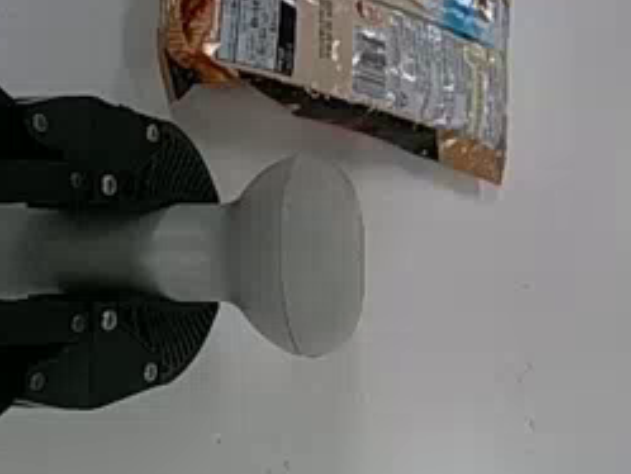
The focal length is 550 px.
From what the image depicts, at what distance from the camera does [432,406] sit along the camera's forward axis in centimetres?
30.8

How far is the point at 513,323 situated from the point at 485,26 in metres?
0.187

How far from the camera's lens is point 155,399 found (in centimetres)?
25.4

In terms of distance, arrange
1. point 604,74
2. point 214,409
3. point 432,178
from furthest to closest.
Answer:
1. point 604,74
2. point 432,178
3. point 214,409

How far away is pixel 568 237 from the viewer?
1.231ft

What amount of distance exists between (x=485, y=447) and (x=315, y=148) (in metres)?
0.203

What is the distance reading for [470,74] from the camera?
1.028 feet

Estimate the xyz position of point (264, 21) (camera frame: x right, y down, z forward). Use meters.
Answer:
(-0.022, -0.100, 0.261)

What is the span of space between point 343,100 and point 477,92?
91 mm

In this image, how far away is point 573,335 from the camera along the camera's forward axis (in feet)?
1.185

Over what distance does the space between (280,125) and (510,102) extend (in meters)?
0.177

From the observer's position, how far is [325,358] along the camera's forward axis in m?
0.288

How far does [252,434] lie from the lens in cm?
26.7

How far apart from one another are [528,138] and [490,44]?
82 millimetres

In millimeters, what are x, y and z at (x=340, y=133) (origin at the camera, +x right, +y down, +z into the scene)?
(15, -59, 316)

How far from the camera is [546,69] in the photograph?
0.398m

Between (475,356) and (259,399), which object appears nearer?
(259,399)

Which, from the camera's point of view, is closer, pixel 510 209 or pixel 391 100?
pixel 391 100

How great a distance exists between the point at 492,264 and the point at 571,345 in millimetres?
86

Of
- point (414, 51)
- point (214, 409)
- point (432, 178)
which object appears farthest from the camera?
point (432, 178)

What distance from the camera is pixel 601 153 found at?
1.332 feet

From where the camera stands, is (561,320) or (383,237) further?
(561,320)

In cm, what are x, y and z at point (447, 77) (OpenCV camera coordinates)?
(7.4, -9.0, 30.4)
